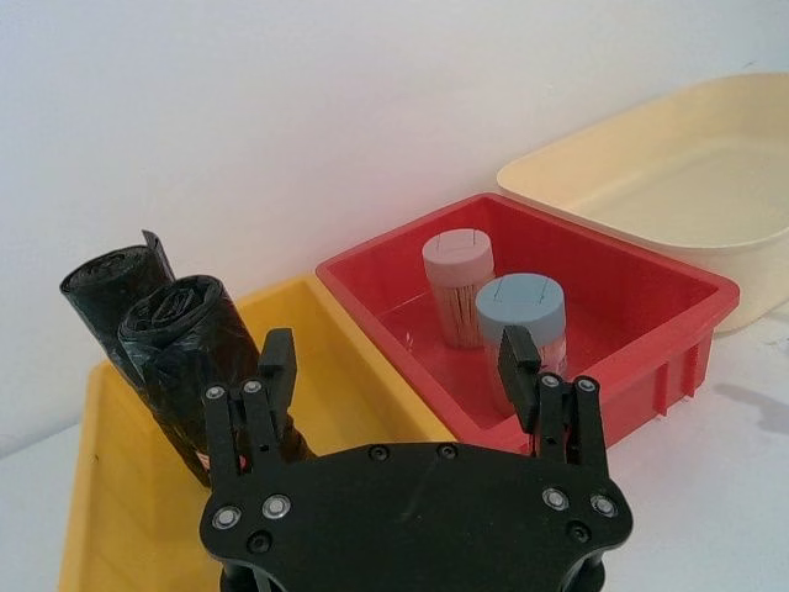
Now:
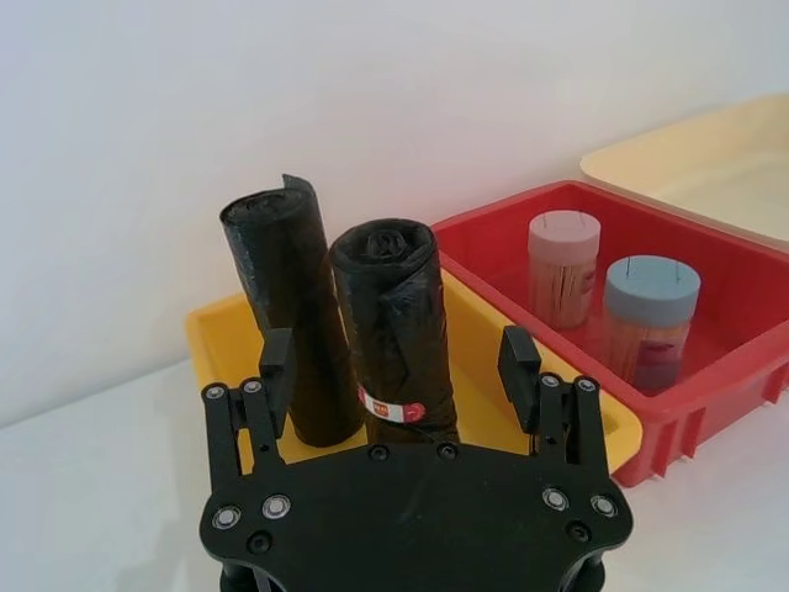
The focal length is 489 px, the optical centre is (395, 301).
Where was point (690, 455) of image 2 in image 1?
hidden
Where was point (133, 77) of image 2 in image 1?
[21, 145]
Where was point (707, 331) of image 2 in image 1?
[615, 340]
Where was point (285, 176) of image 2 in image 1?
[143, 232]
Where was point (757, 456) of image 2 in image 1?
[639, 475]
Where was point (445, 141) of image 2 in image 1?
[357, 167]
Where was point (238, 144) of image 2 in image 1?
[139, 196]
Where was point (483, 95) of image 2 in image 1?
[390, 118]
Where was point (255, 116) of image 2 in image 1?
[152, 167]
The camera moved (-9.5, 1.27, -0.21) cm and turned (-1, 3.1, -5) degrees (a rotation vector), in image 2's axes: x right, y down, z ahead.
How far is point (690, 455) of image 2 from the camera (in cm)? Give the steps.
In image 1: hidden, so can't triangulate
Estimated depth ≈ 27.1 cm
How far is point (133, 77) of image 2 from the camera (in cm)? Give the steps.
In image 1: (21, 145)
Lens distortion: small
Without the rotation = (21, 145) rotated by (1, -3.1, 5) degrees = (-9, 94)
Shift in x = -9 − 133 = -142 px
Pixels from centre = -9 − 395 = -404 px
Depth = (focal length × move right − pixels from centre × move ahead) / shift = (489 × (-9.5) − (-404) × (-0.21)) / (-142) = (-4645.5 − 84.84) / (-142) = -4730.34 / (-142) = 33.3 cm
